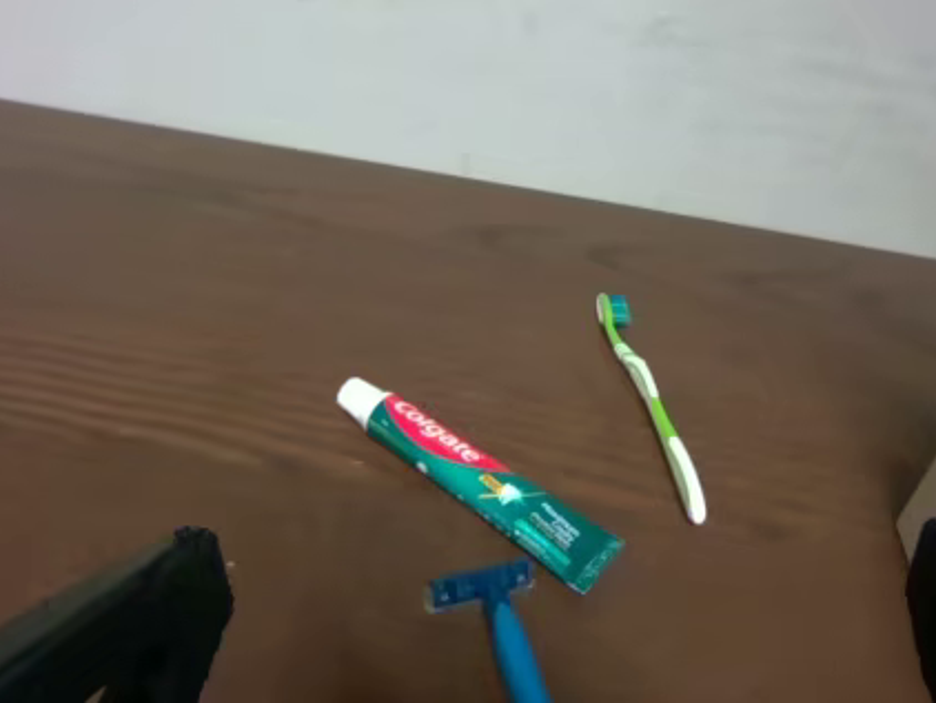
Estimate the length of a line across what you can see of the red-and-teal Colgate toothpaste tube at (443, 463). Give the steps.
Real size ≈ 14.6 cm
Endpoints: (337, 394), (603, 568)
Size in the image = √((603 - 337)² + (568 - 394)²) = 318 px
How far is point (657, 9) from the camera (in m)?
0.53
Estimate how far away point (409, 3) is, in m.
0.54
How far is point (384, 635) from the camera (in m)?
0.26
